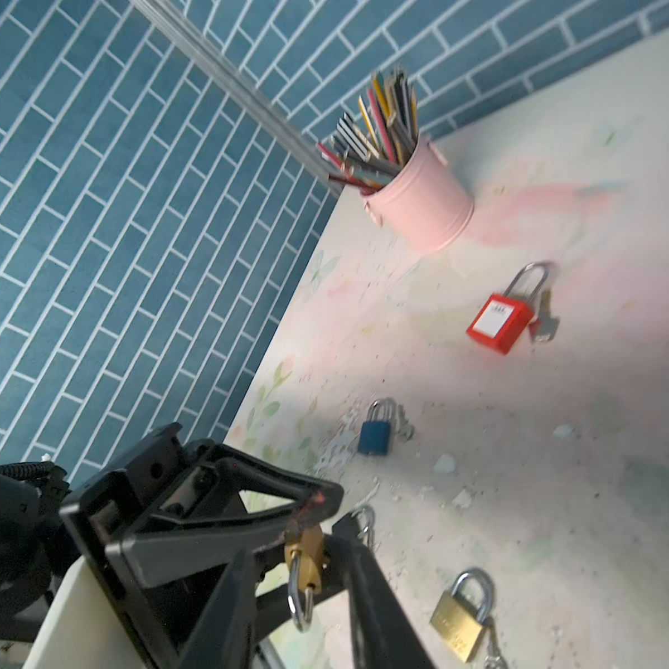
(1) With focus locked on the blue padlock at (377, 428), does the brass padlock at (459, 621) sit behind the focus or in front of the focus?
Solution: In front of the focus.
(2) Would a rule saying the gripper must be to the right of the brass padlock at (459, 621), in the camera's view, be satisfied?
Solution: No.
(3) Sideways bump of the brass padlock at (459, 621) with the gripper: leading edge is right or left, camera view?
Solution: Right.
(4) If a depth cutoff kept only the closer of the blue padlock at (377, 428) and the brass padlock at (459, 621), would the blue padlock at (377, 428) be cut out?
Solution: Yes.
